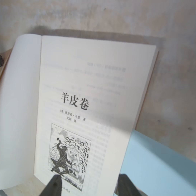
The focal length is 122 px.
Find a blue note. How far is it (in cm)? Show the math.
Location: (162, 170)
Endpoints: (146, 194), (172, 149)
Size in the image = √((172 - 146)² + (194 - 149)²) = 52 px
Real size ≈ 5.2 cm
Depth = focal length × real size / size in the image = 122 × 5.2 / 52 = 12.2 cm
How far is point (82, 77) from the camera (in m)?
0.142
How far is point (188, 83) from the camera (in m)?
0.108
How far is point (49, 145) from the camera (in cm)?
18.6
